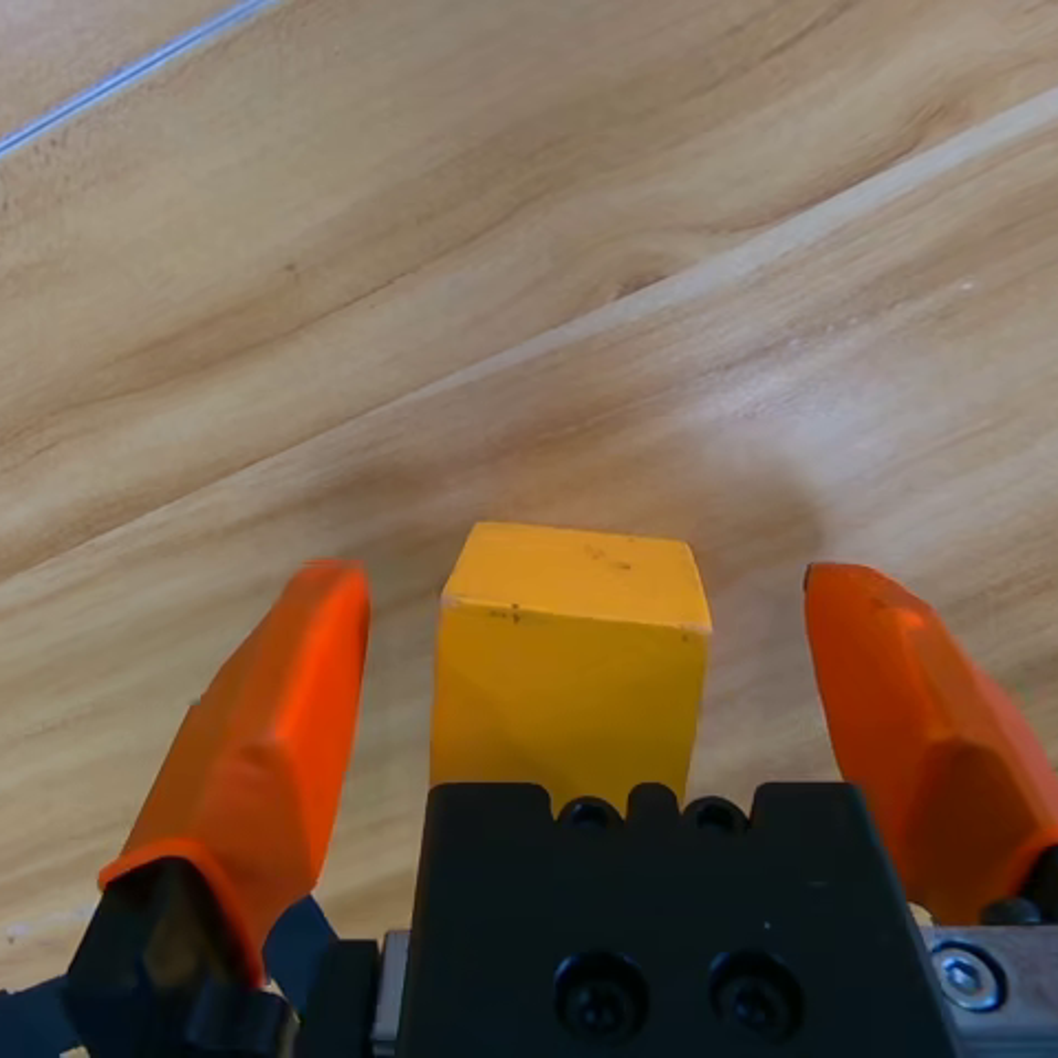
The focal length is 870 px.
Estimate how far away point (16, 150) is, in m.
0.15
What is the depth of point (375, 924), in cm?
19.3
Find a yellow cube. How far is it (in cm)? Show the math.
Location: (569, 657)
Opposite edges: (434, 657), (703, 685)
Span in pixels = √((703 - 434)² + (685 - 657)²) = 270 px
Physical span ≈ 4.0 cm
Depth = focal length · physical span / span in pixels = 870 · 4.0 / 270 = 12.9 cm
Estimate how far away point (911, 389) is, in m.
0.15
